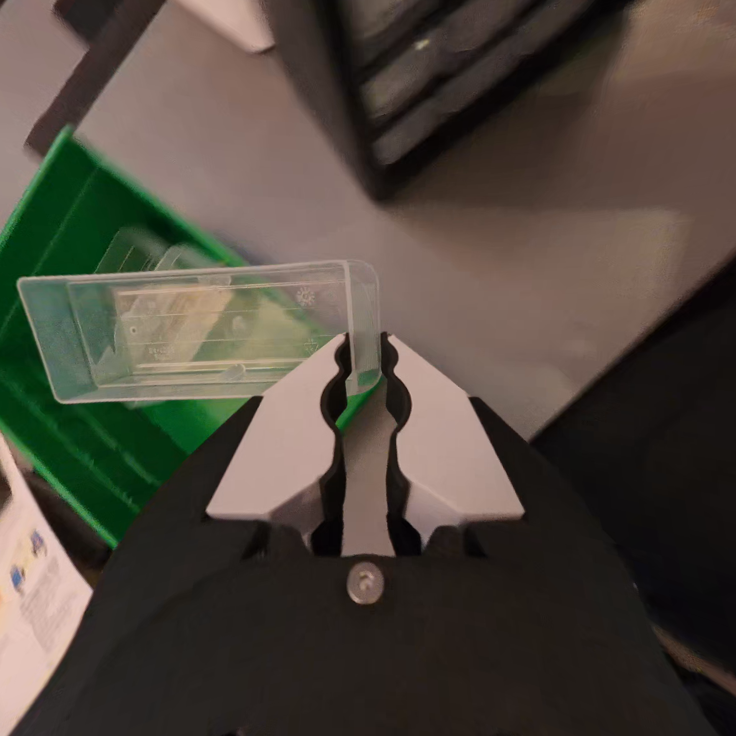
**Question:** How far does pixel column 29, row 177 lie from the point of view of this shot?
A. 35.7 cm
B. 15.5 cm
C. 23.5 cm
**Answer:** A

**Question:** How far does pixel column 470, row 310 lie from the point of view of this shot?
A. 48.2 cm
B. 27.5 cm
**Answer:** B

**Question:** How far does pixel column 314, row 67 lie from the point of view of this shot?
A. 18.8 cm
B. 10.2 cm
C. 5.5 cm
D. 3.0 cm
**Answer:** A

